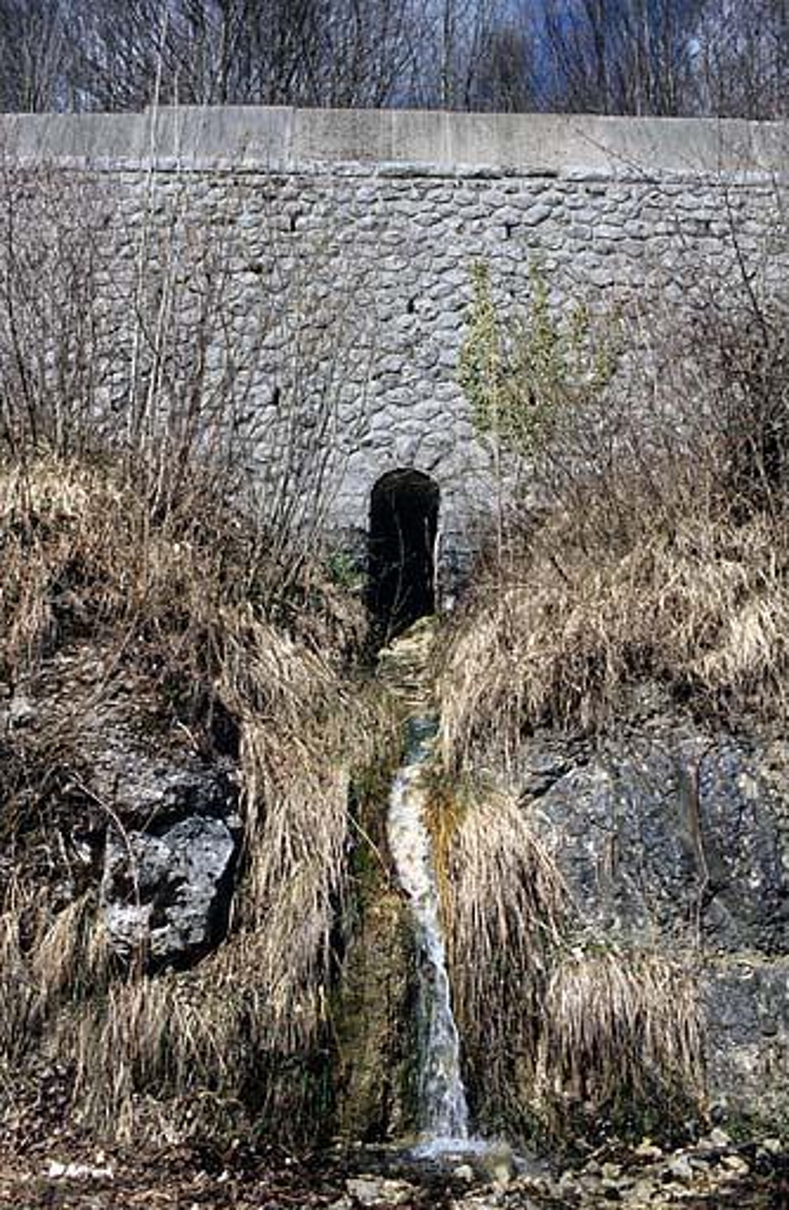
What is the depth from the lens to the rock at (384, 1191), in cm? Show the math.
Edges: (347, 1192), (414, 1192)
Real span across the view: about 20.8 cm
Span in pixels = 414 - 347 = 67 px
Focal length: about 1260 px
Distance = focal length * real span / span in pixels = 1260 * 20.8 / 67 = 391.2 cm
